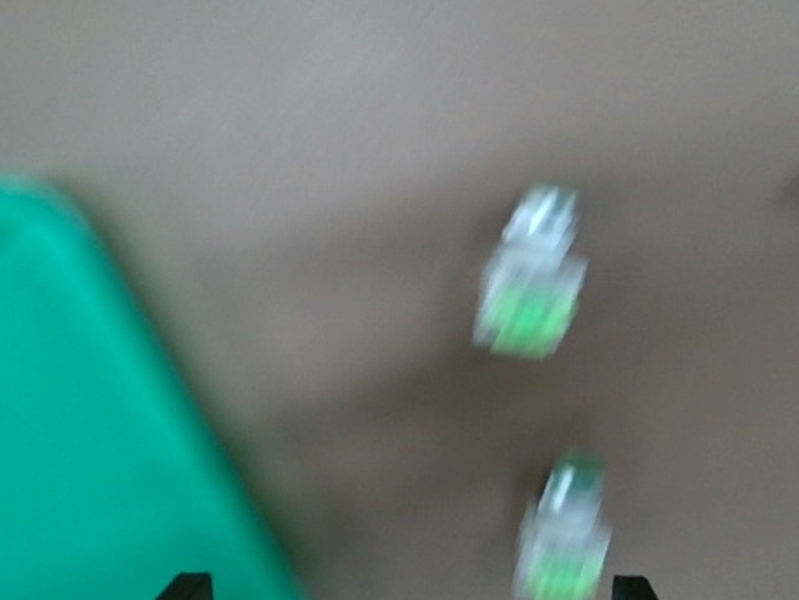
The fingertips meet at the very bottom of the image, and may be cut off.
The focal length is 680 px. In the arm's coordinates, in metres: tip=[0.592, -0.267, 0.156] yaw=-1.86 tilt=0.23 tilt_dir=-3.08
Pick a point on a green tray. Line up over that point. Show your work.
Green tray: at (65, 480)
Spot straight below the gripper: (406, 364)
Offset right in the picture ≈ -0.163 m
Offset up in the picture ≈ -0.048 m
Picture right, in the arm's axes = (cos(yaw), sin(yaw)) = (cos(-1.86), sin(-1.86)) = (-0.285, -0.958)
Picture up, in the arm's axes = (-sin(yaw), cos(yaw)) = (0.958, -0.285)
Move = offset right · picture right + offset up · picture up = -0.163 · (-0.285, -0.958) + (-0.048) · (0.958, -0.285) = (0.000, 0.170) m
New position = tip + move = (0.592, -0.267) + (0.000, 0.170) = (0.592, -0.097) m
Distance to move = √(0.000² + 0.170²) = 0.170 m
Already lined up (within 0.02 m)? 0.170 ≥ 0.02, so no
